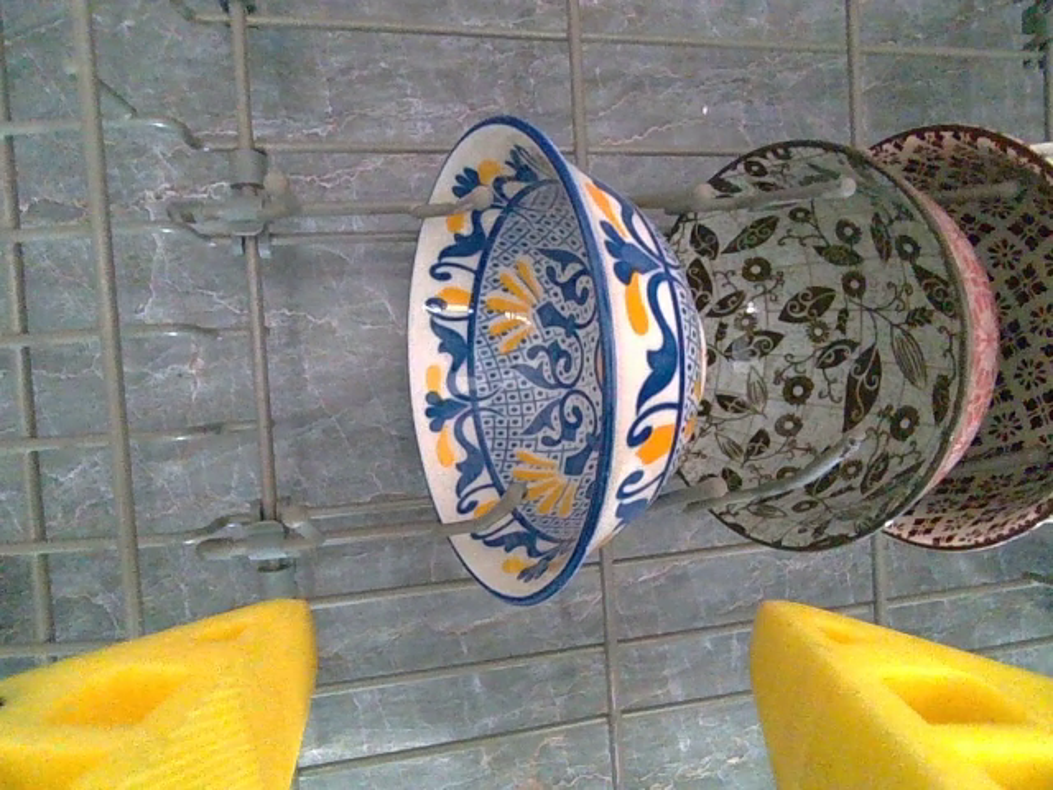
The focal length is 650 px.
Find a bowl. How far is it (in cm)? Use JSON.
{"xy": [556, 361], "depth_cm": 21.5}
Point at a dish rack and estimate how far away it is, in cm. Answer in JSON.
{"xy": [275, 530], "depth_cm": 19.2}
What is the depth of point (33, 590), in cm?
21.7
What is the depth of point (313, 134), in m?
0.235
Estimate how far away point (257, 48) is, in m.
0.231
